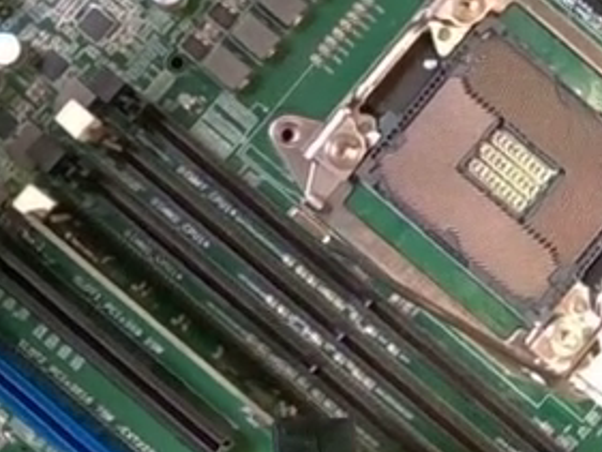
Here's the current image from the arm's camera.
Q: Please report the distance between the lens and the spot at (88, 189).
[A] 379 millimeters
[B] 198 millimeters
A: B
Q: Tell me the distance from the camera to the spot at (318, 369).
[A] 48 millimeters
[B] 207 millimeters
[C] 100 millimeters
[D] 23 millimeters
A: B
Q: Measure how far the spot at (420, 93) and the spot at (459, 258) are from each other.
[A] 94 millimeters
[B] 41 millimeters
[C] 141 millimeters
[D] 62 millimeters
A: B
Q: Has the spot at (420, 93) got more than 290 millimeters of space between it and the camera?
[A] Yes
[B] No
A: B
